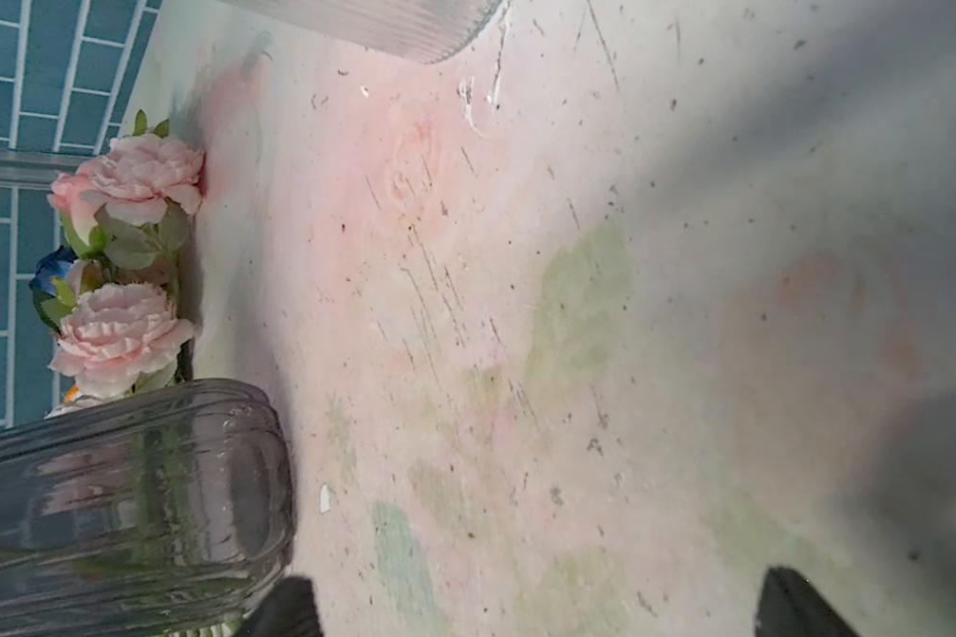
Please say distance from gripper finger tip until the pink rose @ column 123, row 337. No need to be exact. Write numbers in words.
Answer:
three hundred eighty millimetres
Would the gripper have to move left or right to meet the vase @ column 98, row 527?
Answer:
left
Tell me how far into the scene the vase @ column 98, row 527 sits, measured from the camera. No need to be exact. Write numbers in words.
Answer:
two hundred sixty-three millimetres
